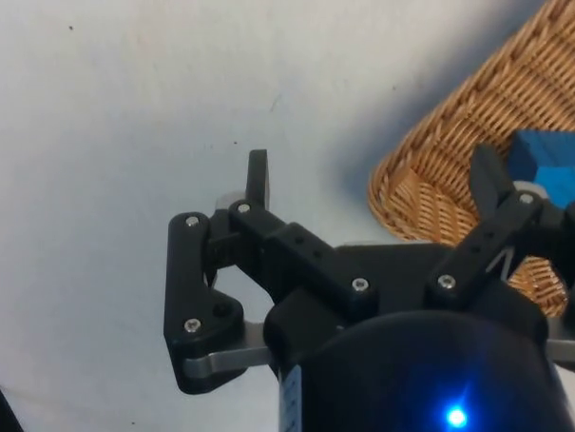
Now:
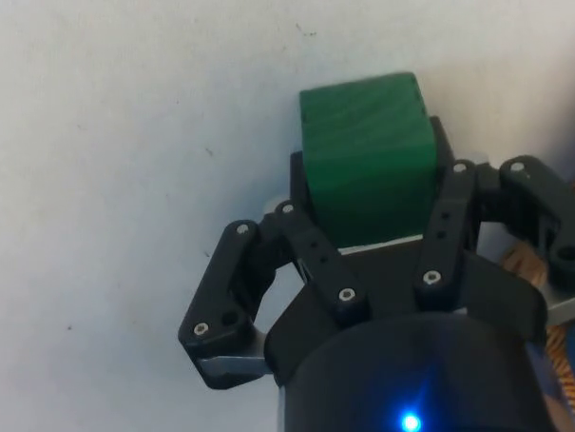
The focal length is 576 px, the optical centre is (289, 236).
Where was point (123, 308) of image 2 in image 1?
[136, 20]
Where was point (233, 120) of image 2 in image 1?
out of view
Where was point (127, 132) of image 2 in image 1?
out of view
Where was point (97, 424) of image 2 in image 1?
[35, 182]
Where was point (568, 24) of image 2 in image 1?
out of view
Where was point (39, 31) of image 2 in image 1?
out of view
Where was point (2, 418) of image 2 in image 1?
out of view
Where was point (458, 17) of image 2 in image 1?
out of view
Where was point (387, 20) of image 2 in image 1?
out of view
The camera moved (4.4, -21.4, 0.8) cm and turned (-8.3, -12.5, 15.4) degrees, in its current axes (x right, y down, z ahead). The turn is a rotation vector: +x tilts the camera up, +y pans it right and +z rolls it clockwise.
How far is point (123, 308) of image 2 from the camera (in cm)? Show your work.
Same point in image 1: (136, 20)
Lens distortion: small
Corrected for the turn = (136, 20) rotated by (8.3, 12.5, -15.4) degrees = (195, -34)
Shift in y = -34 − 308 = -342 px
Pixels from centre = -34 − 236 = -270 px
Depth = (focal length × move down − pixels from centre × move ahead) ÷ shift = (576 × (-21.4) − (-270) × 0.8) ÷ (-342) = (-12326.4 − (-216)) ÷ (-342) = -12110.4 ÷ (-342) = 35.4 cm
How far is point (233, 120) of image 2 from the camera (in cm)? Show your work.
Same point in image 1: out of view, so can't triangulate
Estimated depth ≈ 26.1 cm
